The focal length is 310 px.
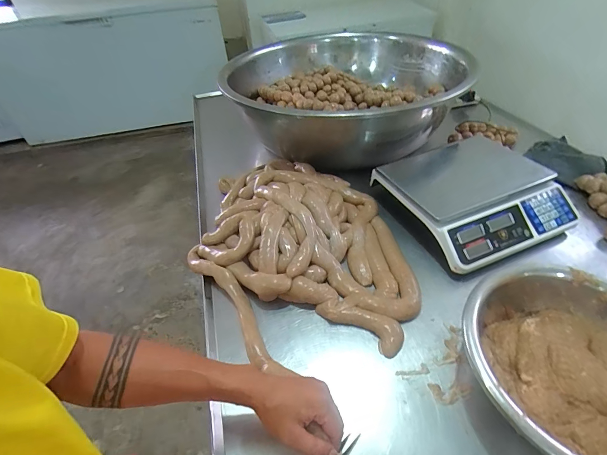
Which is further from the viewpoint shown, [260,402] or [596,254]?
[596,254]

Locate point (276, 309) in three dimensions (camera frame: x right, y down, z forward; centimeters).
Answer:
(-5.2, 15.9, 61.2)

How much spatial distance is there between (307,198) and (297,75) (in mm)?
667

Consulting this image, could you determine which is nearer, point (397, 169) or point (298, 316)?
point (298, 316)

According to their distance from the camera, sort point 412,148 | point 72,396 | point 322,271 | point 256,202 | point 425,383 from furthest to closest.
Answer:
point 412,148 > point 256,202 > point 322,271 > point 425,383 > point 72,396

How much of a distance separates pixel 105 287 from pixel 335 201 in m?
1.423

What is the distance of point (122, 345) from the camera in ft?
1.221

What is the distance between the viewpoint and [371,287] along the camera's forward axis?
2.083 feet

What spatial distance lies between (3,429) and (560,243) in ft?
3.021

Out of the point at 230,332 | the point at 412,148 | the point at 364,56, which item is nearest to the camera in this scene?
the point at 230,332

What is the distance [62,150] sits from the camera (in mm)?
2338

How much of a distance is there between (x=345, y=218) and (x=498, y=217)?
31.9 centimetres

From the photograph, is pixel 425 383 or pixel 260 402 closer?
pixel 260 402

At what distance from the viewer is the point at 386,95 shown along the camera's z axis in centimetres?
97.5

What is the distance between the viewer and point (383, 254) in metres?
0.670

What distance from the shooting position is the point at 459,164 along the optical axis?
2.594 ft

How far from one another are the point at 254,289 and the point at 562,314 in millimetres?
536

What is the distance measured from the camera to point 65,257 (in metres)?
1.795

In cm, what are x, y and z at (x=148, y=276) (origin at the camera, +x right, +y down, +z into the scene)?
(-84.2, 26.9, 171.0)

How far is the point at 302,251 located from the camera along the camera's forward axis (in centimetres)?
63.4

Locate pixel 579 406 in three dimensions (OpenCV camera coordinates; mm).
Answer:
(372, 241, 424)

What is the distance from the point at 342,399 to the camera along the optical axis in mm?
494

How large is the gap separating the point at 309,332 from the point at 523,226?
0.489 meters
